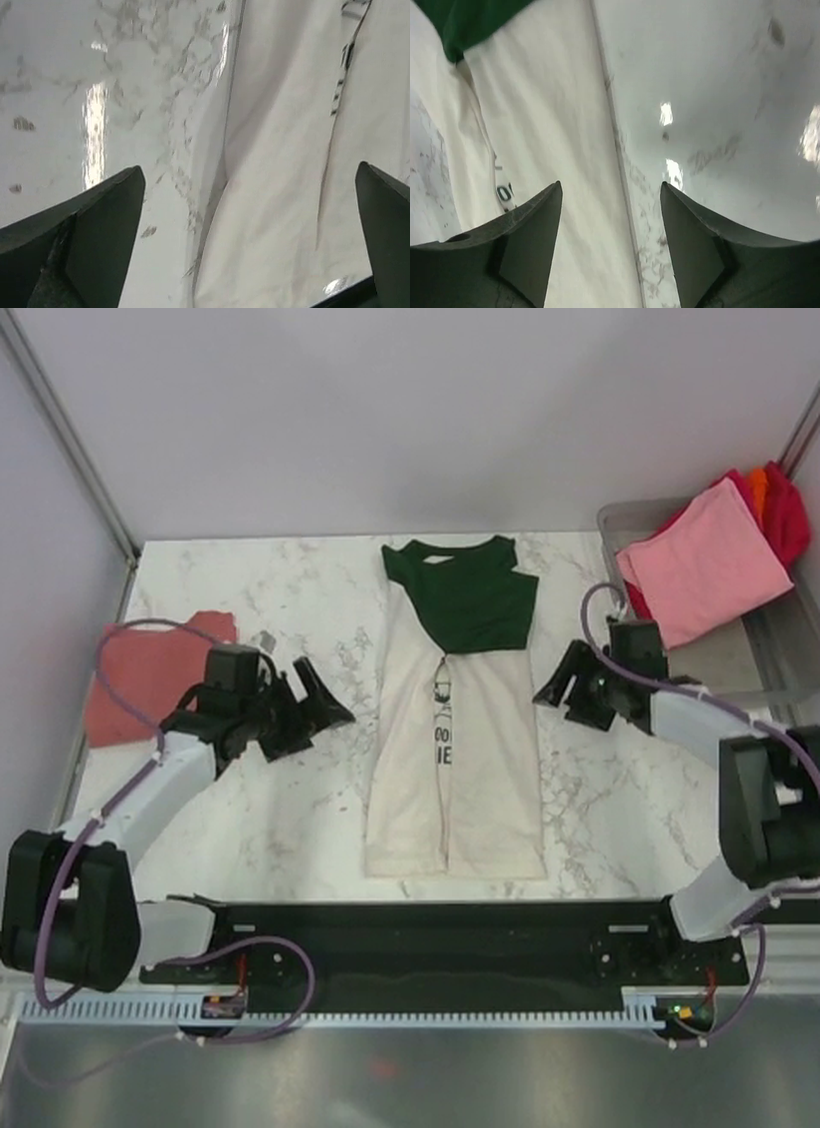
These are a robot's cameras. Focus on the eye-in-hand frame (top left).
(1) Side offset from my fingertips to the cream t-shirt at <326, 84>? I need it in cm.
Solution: Right by 6.3 cm
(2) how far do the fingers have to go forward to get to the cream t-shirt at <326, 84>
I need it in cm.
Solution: 14.9 cm
